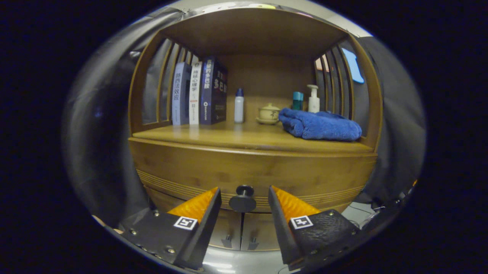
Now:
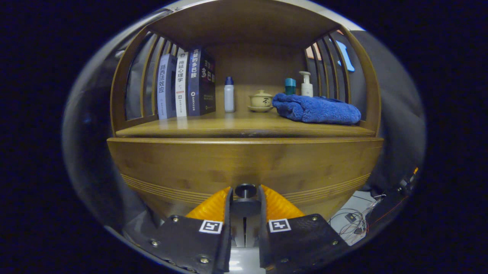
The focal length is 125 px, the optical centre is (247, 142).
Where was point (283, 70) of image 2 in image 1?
[292, 82]
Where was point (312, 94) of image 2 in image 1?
[319, 108]
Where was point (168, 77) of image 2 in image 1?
[183, 86]
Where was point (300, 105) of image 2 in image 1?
[301, 122]
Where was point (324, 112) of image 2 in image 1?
[323, 129]
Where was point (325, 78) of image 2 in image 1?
[332, 91]
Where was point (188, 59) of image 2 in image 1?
[202, 69]
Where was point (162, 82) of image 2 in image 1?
[177, 90]
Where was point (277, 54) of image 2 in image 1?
[287, 67]
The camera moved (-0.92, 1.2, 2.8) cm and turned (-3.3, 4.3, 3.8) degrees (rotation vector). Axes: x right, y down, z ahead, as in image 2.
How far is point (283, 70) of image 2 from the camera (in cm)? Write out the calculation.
In image 1: (292, 82)
Lens distortion: too large to triangulate
Depth ≈ 41.5 cm
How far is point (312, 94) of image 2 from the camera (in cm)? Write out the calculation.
In image 1: (319, 108)
Lens distortion: too large to triangulate
Depth ≈ 37.4 cm
